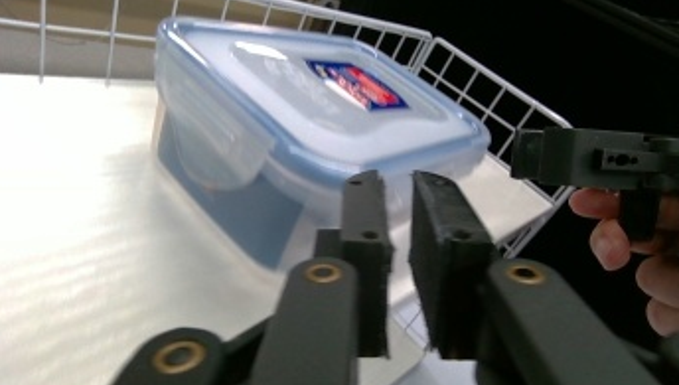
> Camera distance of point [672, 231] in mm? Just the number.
215
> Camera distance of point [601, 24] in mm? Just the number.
984
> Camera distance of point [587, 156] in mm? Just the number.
161
